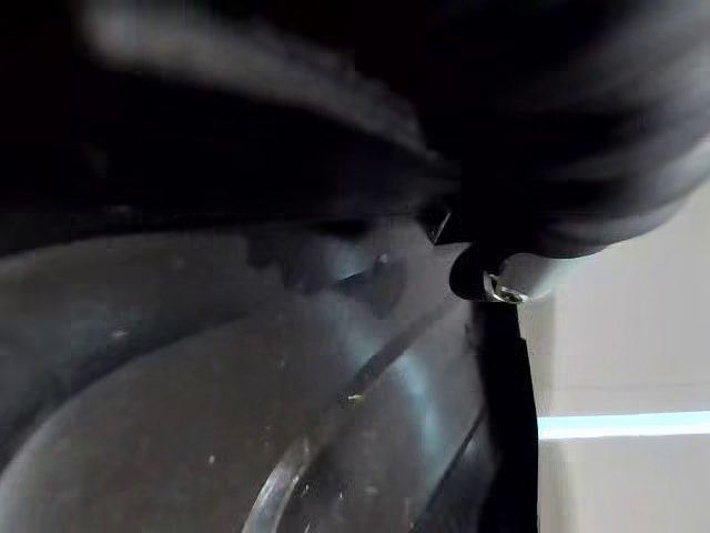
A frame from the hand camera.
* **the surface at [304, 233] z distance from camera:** 0.09 m
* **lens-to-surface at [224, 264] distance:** 0.07 m
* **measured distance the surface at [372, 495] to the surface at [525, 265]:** 0.09 m
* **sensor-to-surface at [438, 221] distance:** 0.11 m
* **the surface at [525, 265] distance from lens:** 0.10 m
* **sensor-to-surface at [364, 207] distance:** 0.09 m
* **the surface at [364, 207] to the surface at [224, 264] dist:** 0.04 m
